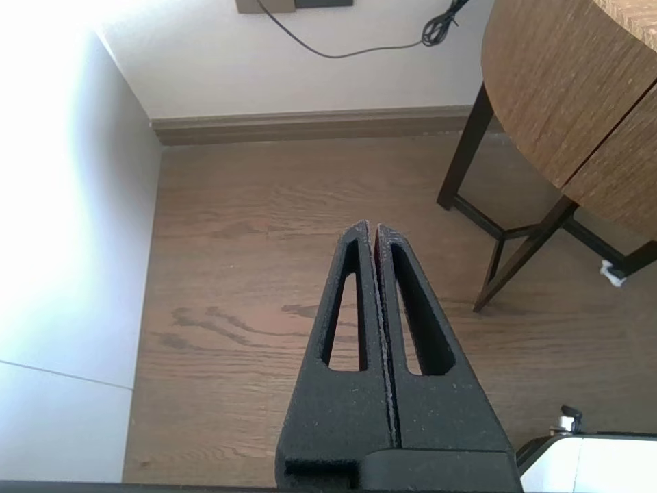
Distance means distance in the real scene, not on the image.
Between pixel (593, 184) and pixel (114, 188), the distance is 726 mm.
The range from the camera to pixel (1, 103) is 515 mm.
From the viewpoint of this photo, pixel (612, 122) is 337 mm away.
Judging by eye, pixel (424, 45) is 799 mm from the camera.
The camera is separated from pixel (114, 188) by 783 mm.
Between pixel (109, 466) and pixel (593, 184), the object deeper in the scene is pixel (109, 466).
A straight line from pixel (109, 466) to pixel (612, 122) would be 846 mm long.
